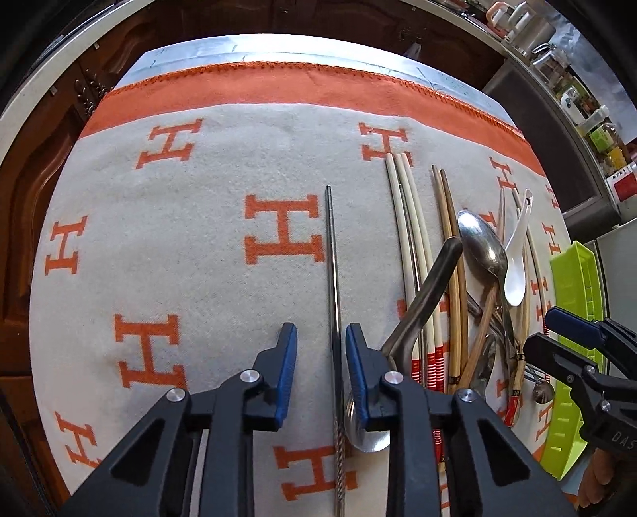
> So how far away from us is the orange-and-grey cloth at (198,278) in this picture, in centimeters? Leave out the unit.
12.5
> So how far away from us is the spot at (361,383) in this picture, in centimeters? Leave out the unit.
8.0
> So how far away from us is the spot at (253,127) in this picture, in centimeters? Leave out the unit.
15.9
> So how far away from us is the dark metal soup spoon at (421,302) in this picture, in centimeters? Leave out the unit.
11.5
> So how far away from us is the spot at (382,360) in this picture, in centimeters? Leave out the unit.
9.3
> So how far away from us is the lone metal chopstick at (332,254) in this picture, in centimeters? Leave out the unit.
14.4
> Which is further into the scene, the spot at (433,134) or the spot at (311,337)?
spot at (433,134)
